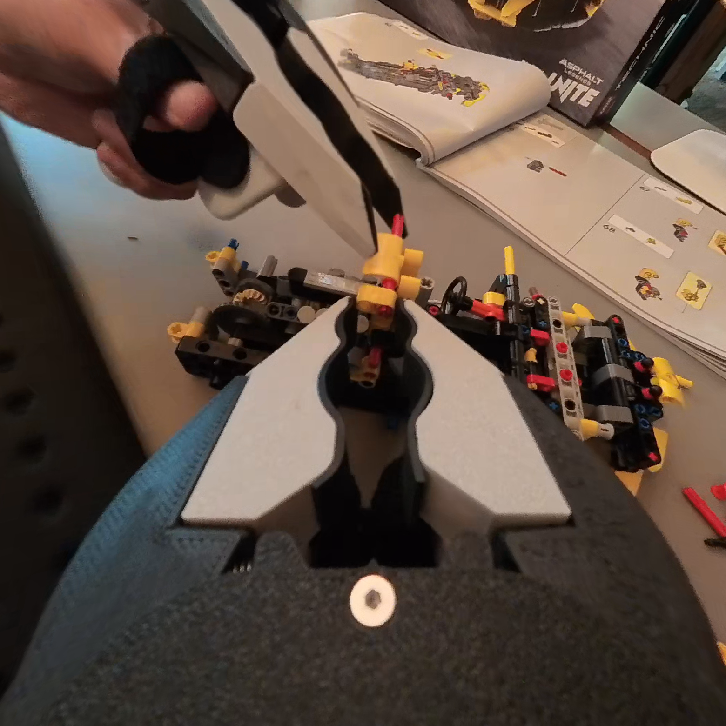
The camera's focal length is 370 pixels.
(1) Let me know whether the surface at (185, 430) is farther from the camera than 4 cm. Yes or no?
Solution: Yes
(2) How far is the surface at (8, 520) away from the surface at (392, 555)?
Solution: 13.2 cm
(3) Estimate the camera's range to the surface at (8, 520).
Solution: 13.1 cm
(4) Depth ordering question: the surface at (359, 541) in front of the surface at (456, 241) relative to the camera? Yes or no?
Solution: Yes
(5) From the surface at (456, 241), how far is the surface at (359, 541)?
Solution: 20.2 cm
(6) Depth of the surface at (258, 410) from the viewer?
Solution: 8.7 cm
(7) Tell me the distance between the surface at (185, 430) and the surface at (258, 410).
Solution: 1.5 cm
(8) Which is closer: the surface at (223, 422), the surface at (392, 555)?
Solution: The surface at (223, 422)
